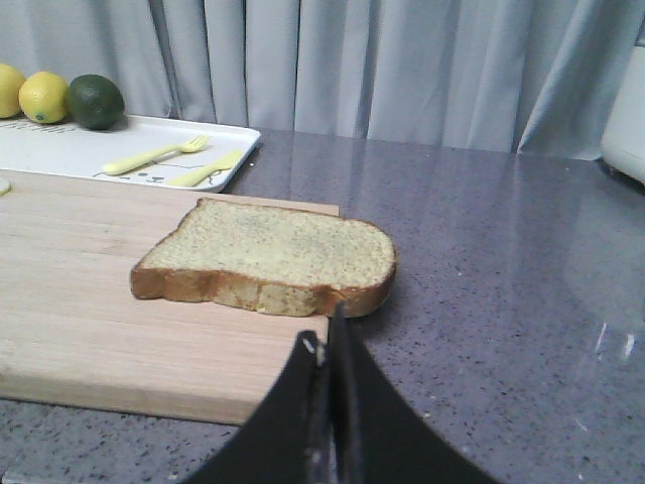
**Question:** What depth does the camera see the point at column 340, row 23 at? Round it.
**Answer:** 71 centimeters

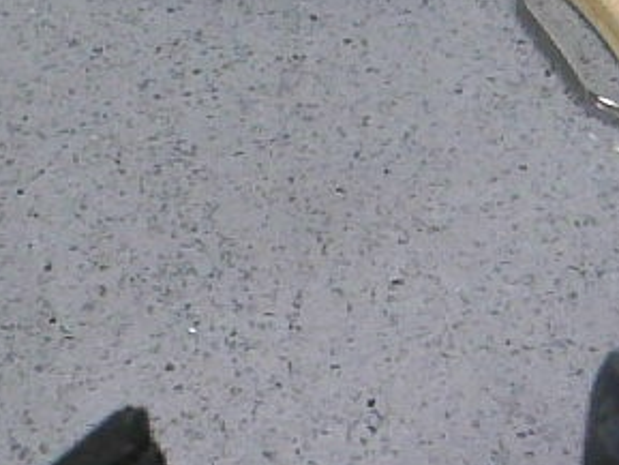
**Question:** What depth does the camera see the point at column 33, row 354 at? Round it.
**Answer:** 32 centimeters

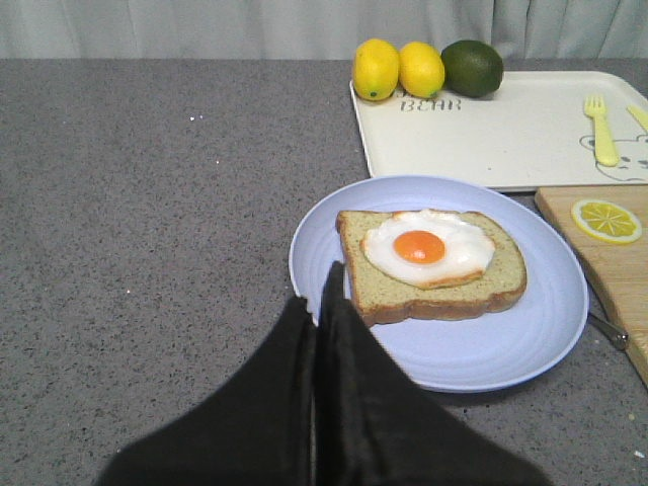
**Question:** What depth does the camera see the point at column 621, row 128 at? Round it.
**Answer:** 60 centimeters

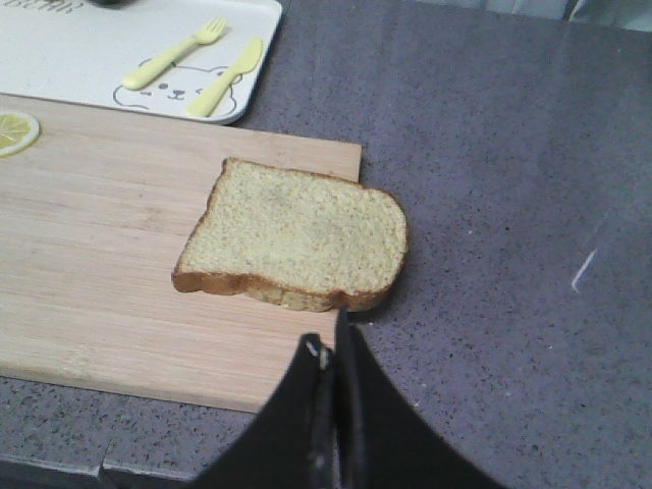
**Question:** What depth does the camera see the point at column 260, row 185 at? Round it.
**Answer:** 37 centimeters

